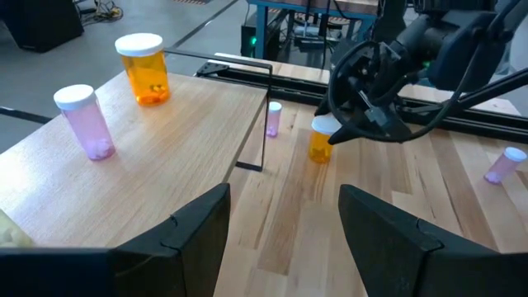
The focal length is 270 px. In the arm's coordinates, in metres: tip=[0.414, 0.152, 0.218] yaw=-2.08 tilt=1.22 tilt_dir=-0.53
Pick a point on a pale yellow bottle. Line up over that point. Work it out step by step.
Pale yellow bottle: pixel (15, 238)
Spot straight below the gripper: (277, 286)
Gap right in the image ≈ -0.167 m
Gap up in the image ≈ 0.022 m
Image right, in the arm's axes = (cos(yaw), sin(yaw)) = (cos(-2.08), sin(-2.08)) = (-0.487, -0.873)
Image up, in the arm's axes = (-sin(yaw), cos(yaw)) = (0.873, -0.487)
Move = gap right × image right + gap up × image up = -0.167 × (-0.487, -0.873) + 0.022 × (0.873, -0.487) = (0.101, 0.135) m
Target = tip + move = (0.414, 0.152) + (0.101, 0.135) = (0.515, 0.287) m
Length of the move = √(0.101² + 0.135²) = 0.169 m
Lined up already (within 0.02 m)? 0.169 ≥ 0.02, so no
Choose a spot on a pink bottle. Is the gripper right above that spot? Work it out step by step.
Pink bottle: pixel (76, 97)
Spot straight below the gripper: (277, 286)
Gap right in the image ≈ -0.150 m
Gap up in the image ≈ 0.105 m
Image right, in the arm's axes = (cos(yaw), sin(yaw)) = (cos(-2.08), sin(-2.08)) = (-0.487, -0.873)
Image up, in the arm's axes = (-sin(yaw), cos(yaw)) = (0.873, -0.487)
Move = gap right × image right + gap up × image up = -0.150 × (-0.487, -0.873) + 0.105 × (0.873, -0.487) = (0.165, 0.080) m
Target = tip + move = (0.414, 0.152) + (0.165, 0.080) = (0.579, 0.232) m
Length of the move = √(0.165² + 0.080²) = 0.183 m
Lined up (within 0.02 m)? 0.183 ≥ 0.02, so no
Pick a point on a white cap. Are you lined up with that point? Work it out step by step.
White cap: pixel (140, 44)
Spot straight below the gripper: (277, 286)
Gap right in the image ≈ -0.132 m
Gap up in the image ≈ 0.194 m
Image right, in the arm's axes = (cos(yaw), sin(yaw)) = (cos(-2.08), sin(-2.08)) = (-0.487, -0.873)
Image up, in the arm's axes = (-sin(yaw), cos(yaw)) = (0.873, -0.487)
Move = gap right × image right + gap up × image up = -0.132 × (-0.487, -0.873) + 0.194 × (0.873, -0.487) = (0.234, 0.021) m
Target = tip + move = (0.414, 0.152) + (0.234, 0.021) = (0.648, 0.173) m
Length of the move = √(0.234² + 0.021²) = 0.235 m
Lined up (within 0.02 m)? 0.235 ≥ 0.02, so no
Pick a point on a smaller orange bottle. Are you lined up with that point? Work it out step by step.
Smaller orange bottle: pixel (325, 124)
Spot straight below the gripper: (277, 286)
Gap right in the image ≈ 0.090 m
Gap up in the image ≈ 0.280 m
Image right, in the arm's axes = (cos(yaw), sin(yaw)) = (cos(-2.08), sin(-2.08)) = (-0.487, -0.873)
Image up, in the arm's axes = (-sin(yaw), cos(yaw)) = (0.873, -0.487)
Move = gap right × image right + gap up × image up = 0.090 × (-0.487, -0.873) + 0.280 × (0.873, -0.487) = (0.201, -0.215) m
Target = tip + move = (0.414, 0.152) + (0.201, -0.215) = (0.615, -0.063) m
Length of the move = √(0.201² + (-0.215)²) = 0.294 m
Lined up (within 0.02 m)? 0.294 ≥ 0.02, so no
